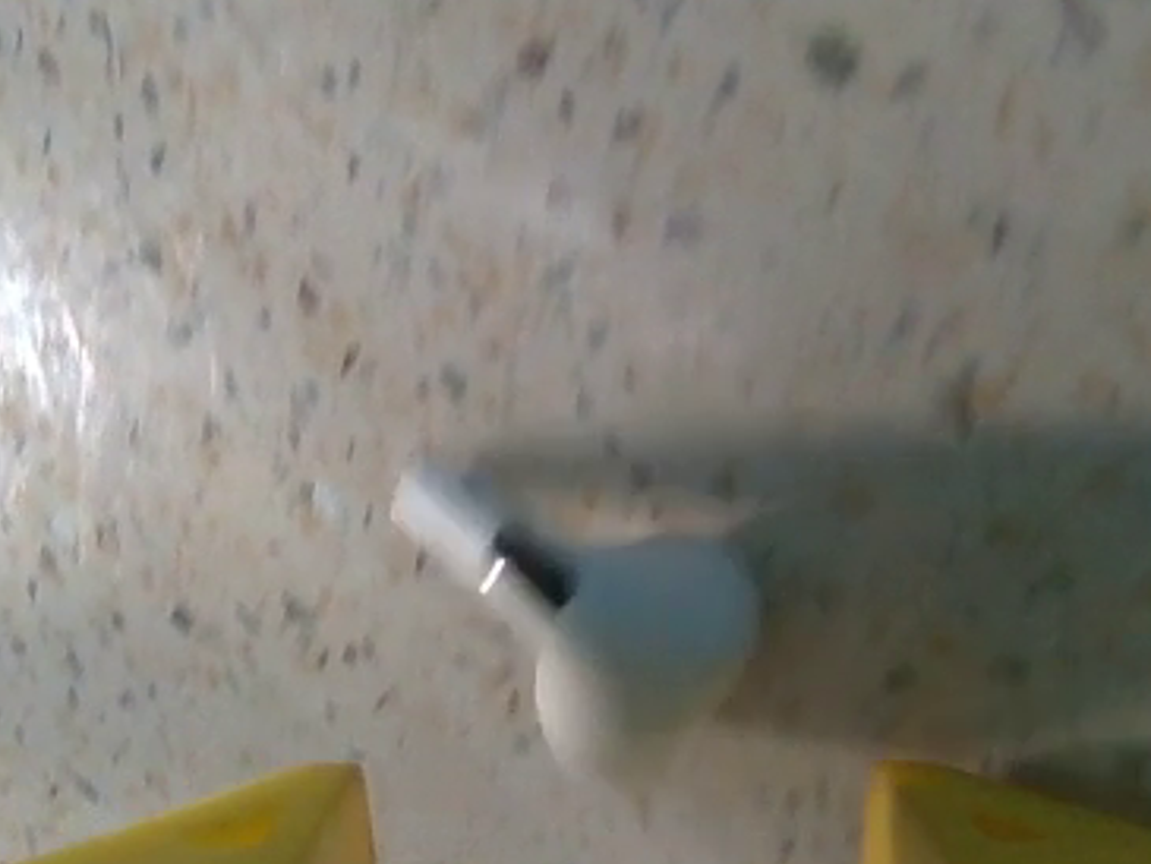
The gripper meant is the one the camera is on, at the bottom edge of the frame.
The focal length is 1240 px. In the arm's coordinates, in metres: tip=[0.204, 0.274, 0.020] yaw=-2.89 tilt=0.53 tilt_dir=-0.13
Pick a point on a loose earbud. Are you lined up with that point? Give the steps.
Loose earbud: at (619, 622)
Spot straight below the gripper: (680, 753)
Offset right in the picture ≈ 0.000 m
Offset up in the picture ≈ 0.016 m
Picture right, in the arm's axes = (cos(yaw), sin(yaw)) = (cos(-2.89), sin(-2.89)) = (-0.969, -0.249)
Picture up, in the arm's axes = (-sin(yaw), cos(yaw)) = (0.249, -0.969)
Move = offset right × picture right + offset up × picture up = 0.000 × (-0.969, -0.249) + 0.016 × (0.249, -0.969) = (0.004, -0.016) m
Goal = tip + move = (0.204, 0.274) + (0.004, -0.016) = (0.208, 0.258) m
Length of the move = √(0.004² + (-0.016)²) = 0.016 m
Lined up (within 0.02 m)? 0.016 < 0.02, so yes
